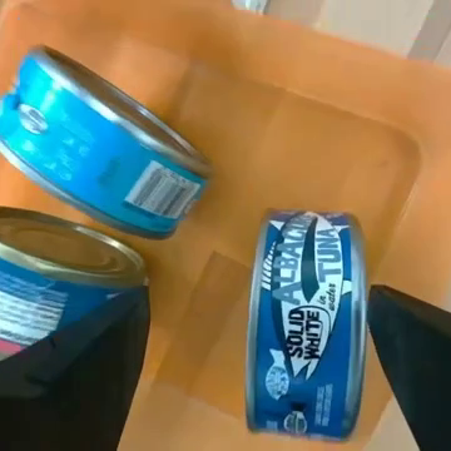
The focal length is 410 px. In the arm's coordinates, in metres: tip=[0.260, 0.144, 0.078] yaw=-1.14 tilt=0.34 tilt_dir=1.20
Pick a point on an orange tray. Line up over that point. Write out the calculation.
Orange tray: at (421, 139)
Spot straight below the gripper: (267, 290)
Error right in the picture ~ 0.057 m
Error up in the picture ~ 0.051 m
Picture right, in the arm's axes = (cos(yaw), sin(yaw)) = (cos(-1.14), sin(-1.14)) = (0.418, -0.909)
Picture up, in the arm's axes = (-sin(yaw), cos(yaw)) = (0.909, 0.418)
Move = error right * picture right + error up * picture up = 0.057 * (0.418, -0.909) + 0.051 * (0.909, 0.418) = (0.070, -0.030) m
Target = tip + move = (0.260, 0.144) + (0.070, -0.030) = (0.330, 0.114) m
Distance to move = sqrt(0.070**2 + (-0.030)**2) = 0.076 m
Lined up before the move (within 0.02 m)? 0.076 >= 0.02, so no
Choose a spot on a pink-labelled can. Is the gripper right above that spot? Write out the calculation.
Pink-labelled can: at (26, 282)
Spot straight below the gripper: (267, 290)
Error right in the picture ~ -0.086 m
Error up in the picture ~ -0.003 m
Picture right, in the arm's axes = (cos(yaw), sin(yaw)) = (cos(-1.14), sin(-1.14)) = (0.418, -0.909)
Picture up, in the arm's axes = (-sin(yaw), cos(yaw)) = (0.909, 0.418)
Move = error right * picture right + error up * picture up = -0.086 * (0.418, -0.909) + (-0.003) * (0.909, 0.418) = (-0.039, 0.077) m
Target = tip + move = (0.260, 0.144) + (-0.039, 0.077) = (0.221, 0.221) m
Distance to move = sqrt((-0.039)**2 + 0.077**2) = 0.086 m
Lined up (within 0.02 m)? 0.086 >= 0.02, so no
